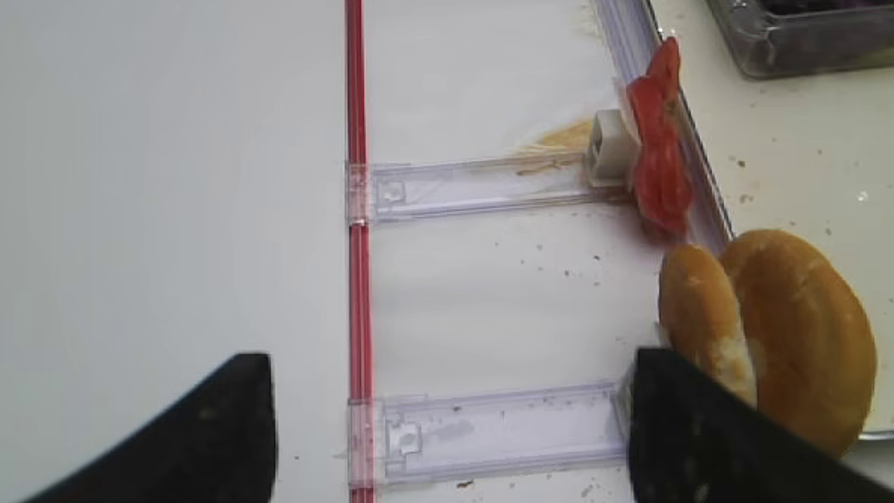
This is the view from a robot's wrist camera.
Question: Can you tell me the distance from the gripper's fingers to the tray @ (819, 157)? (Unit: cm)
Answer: 35.8 cm

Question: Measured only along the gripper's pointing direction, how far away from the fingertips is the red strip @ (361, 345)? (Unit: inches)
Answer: 8.3 in

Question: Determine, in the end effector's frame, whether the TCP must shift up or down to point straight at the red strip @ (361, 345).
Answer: down

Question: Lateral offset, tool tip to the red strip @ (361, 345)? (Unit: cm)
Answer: left 4.1 cm

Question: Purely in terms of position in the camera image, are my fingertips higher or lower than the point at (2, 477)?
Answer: higher

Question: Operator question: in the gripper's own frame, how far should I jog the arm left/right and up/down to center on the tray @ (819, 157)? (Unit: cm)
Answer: right 20.6 cm and down 4.1 cm

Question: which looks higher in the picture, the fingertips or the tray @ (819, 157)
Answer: the tray @ (819, 157)

